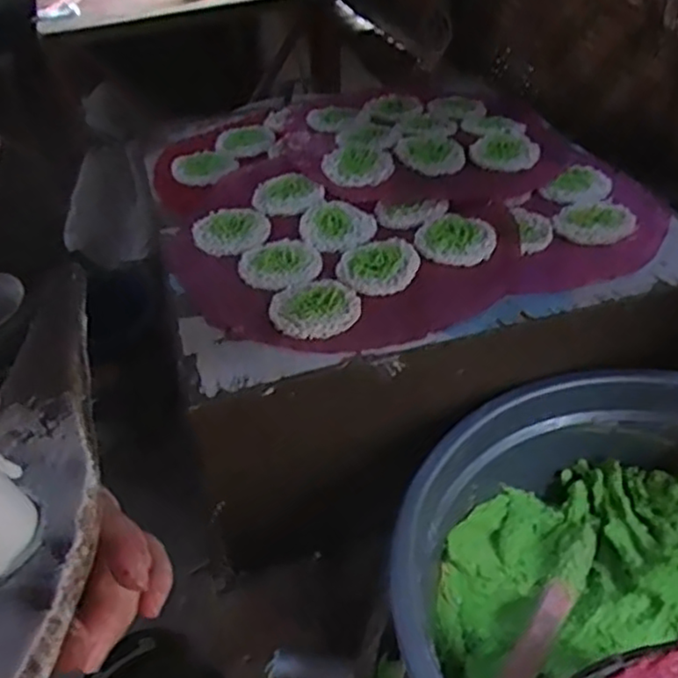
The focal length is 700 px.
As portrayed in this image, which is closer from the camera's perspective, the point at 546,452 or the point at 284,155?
the point at 546,452

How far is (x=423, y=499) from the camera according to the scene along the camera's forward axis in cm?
55.6

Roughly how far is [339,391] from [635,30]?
74.4 centimetres

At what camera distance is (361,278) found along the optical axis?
2.141 feet

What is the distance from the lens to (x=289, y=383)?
0.561 meters

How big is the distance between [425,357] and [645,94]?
660mm

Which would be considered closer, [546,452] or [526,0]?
[546,452]

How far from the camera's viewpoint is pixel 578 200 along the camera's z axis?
2.407 ft

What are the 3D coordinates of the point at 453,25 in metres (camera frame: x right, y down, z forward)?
(0.216, -0.590, 1.311)

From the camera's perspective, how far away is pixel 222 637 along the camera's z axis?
65.0 centimetres

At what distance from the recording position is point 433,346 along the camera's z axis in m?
0.580

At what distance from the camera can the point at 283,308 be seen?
0.615 m

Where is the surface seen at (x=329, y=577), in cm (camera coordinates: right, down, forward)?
(-0.9, 23.0, 67.1)

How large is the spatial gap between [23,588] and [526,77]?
129.8cm

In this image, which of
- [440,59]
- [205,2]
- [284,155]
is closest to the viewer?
[284,155]

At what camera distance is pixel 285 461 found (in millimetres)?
638

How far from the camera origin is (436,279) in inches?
25.39

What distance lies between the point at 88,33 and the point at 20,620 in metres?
1.627

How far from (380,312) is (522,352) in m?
0.132

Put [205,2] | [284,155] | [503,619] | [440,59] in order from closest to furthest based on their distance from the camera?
[503,619]
[284,155]
[440,59]
[205,2]

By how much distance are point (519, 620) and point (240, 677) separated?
251mm

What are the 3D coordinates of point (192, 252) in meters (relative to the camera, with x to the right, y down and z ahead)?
(-0.149, -0.088, 0.710)

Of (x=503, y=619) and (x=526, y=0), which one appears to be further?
(x=526, y=0)
